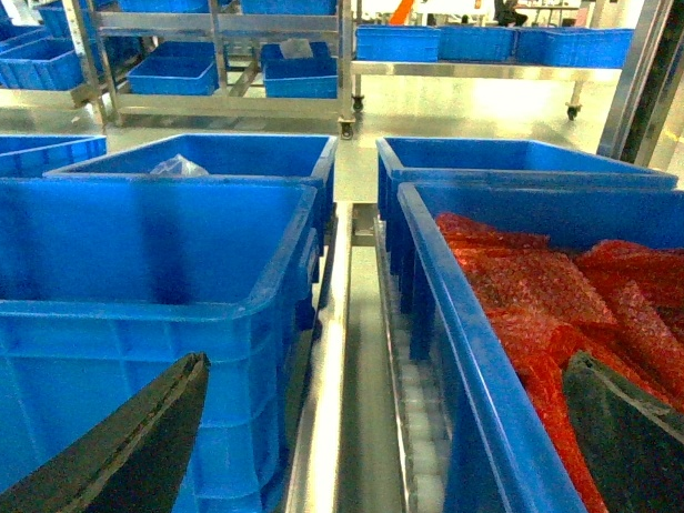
Prompt: Distance from camera to point (x=416, y=195) minus distance to point (x=627, y=426): what is it?
(A) 0.789 metres
(B) 0.396 metres
(C) 0.199 metres
(D) 1.570 metres
Response: B

Prompt: Now find how far point (x=416, y=195) is from point (x=627, y=426).
(A) 0.280 metres
(B) 0.408 metres
(C) 0.596 metres
(D) 0.191 metres
Response: B

Prompt: How far is point (x=533, y=229) from me, looking through this camera?
(A) 1.885 metres
(B) 1.029 metres
(C) 0.562 metres
(D) 3.451 metres
Response: C

Prompt: Along the viewing direction, how far away is point (x=661, y=311)?
(A) 0.847 metres
(B) 0.234 metres
(C) 1.609 metres
(D) 0.445 metres
Response: D

Prompt: What's the camera's distance to point (x=164, y=469)?
(A) 0.082 metres
(B) 0.041 metres
(C) 0.162 metres
(D) 0.321 metres
Response: A

Prompt: Estimate the true distance between point (x=164, y=469) and point (x=637, y=62).
(A) 0.903 metres
(B) 0.627 metres
(C) 0.436 metres
Response: A

Prompt: Please tell me the depth of point (x=637, y=62) as seen from the camera.
(A) 0.153 metres
(B) 0.731 metres
(C) 0.334 metres
(D) 1.600 metres
Response: B

Prompt: Point (x=533, y=229) to point (x=661, y=311), how far?
(A) 0.520 metres
(B) 0.915 metres
(C) 0.295 metres
(D) 0.168 metres
Response: D

